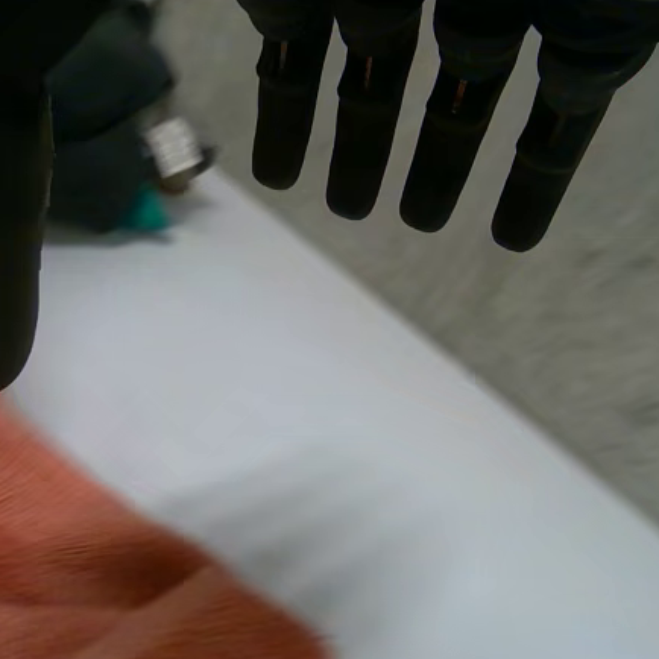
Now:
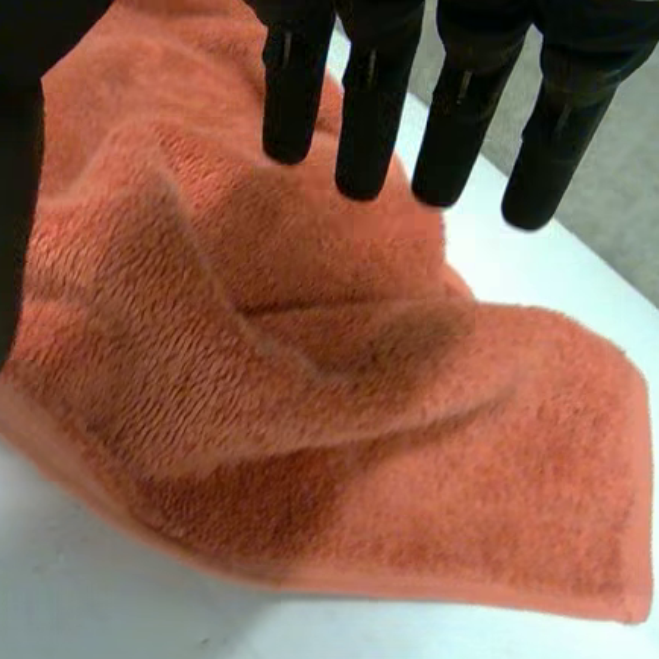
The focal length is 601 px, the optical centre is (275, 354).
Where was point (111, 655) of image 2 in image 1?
out of view
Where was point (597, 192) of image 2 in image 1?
out of view
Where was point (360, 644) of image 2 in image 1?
out of view
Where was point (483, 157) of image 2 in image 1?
[536, 430]
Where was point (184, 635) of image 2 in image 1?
out of view
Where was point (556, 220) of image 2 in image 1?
[629, 506]
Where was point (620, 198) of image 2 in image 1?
out of view
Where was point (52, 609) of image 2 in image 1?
out of view
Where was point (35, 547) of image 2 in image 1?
out of view
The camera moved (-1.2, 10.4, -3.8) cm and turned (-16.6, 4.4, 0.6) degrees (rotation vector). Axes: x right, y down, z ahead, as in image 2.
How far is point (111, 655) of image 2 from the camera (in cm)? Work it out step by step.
Match in image 1: out of view, so can't triangulate
Depth by eye ~ 14.6 cm
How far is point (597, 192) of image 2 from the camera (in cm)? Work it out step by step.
Match in image 1: out of view, so can't triangulate
Depth by eye ~ 55.7 cm
